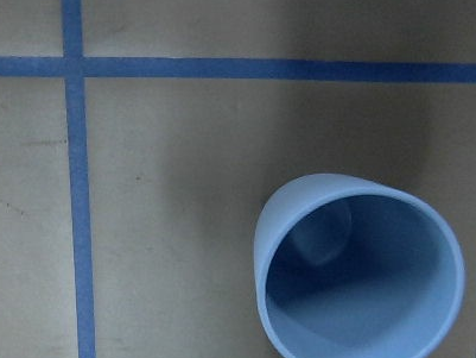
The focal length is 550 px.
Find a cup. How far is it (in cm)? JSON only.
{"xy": [360, 264], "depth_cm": 29.5}
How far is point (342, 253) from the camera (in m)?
0.311
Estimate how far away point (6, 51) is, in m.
0.280
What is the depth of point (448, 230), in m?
0.205
